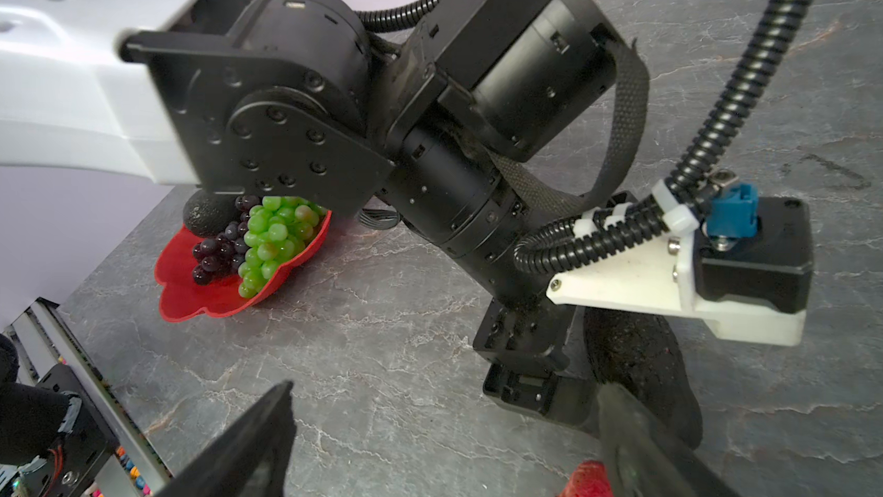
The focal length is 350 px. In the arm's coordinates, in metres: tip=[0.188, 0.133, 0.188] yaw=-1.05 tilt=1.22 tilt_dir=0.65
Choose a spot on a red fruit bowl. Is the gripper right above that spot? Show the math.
Red fruit bowl: pixel (186, 299)
Spot straight below the gripper: (539, 478)
Gap right in the picture ≈ -0.348 m
Gap up in the picture ≈ 0.161 m
Picture right, in the arm's axes = (cos(yaw), sin(yaw)) = (cos(-1.05), sin(-1.05)) = (0.498, -0.867)
Picture up, in the arm's axes = (-sin(yaw), cos(yaw)) = (0.867, 0.498)
Move = gap right × picture right + gap up × picture up = -0.348 × (0.498, -0.867) + 0.161 × (0.867, 0.498) = (-0.034, 0.382) m
Goal = tip + move = (0.188, 0.133) + (-0.034, 0.382) = (0.154, 0.515) m
Distance to move = √((-0.034)² + 0.382²) = 0.384 m
Lined up (within 0.02 m)? 0.384 ≥ 0.02, so no
